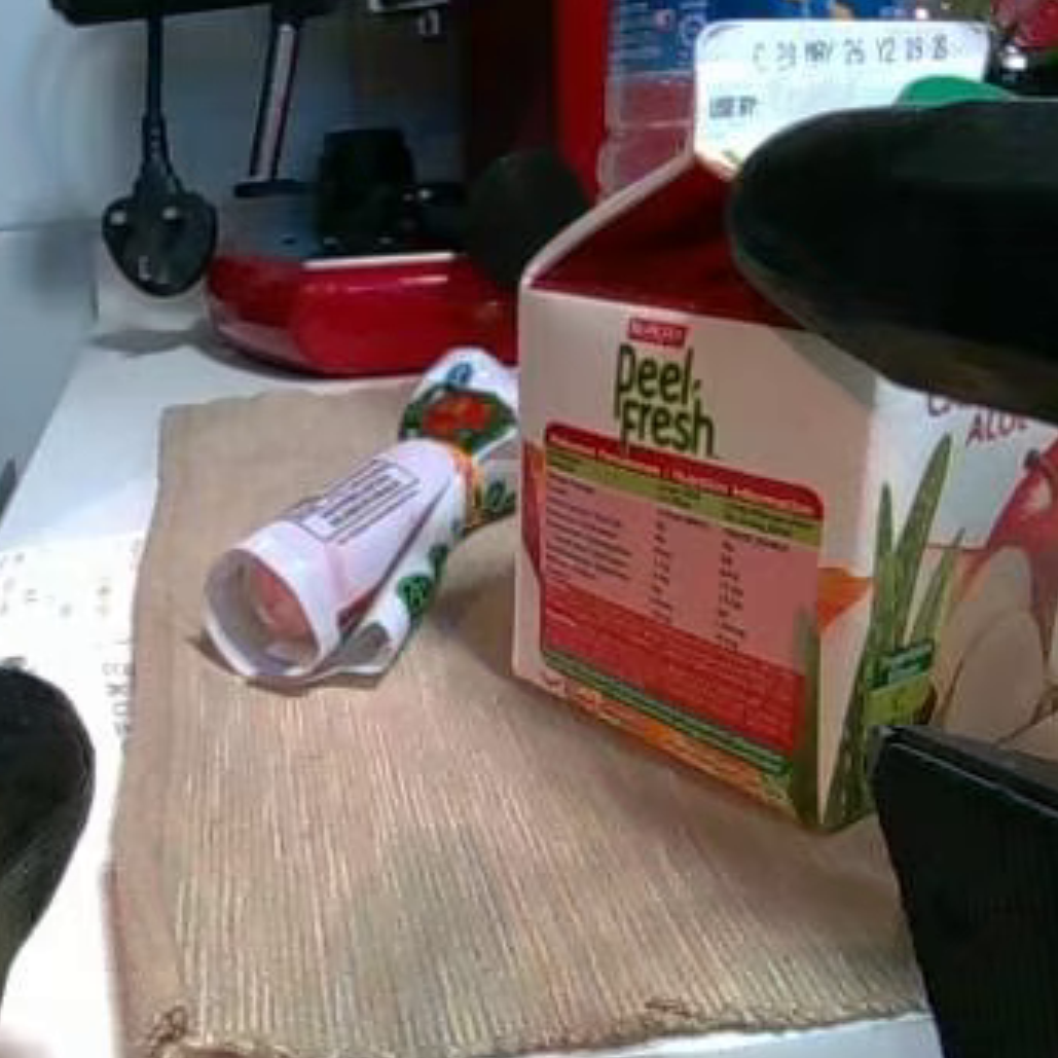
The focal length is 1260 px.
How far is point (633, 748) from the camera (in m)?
0.201
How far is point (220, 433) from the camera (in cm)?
39.7
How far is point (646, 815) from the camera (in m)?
0.184
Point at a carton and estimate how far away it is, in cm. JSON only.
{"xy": [785, 550], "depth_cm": 16.5}
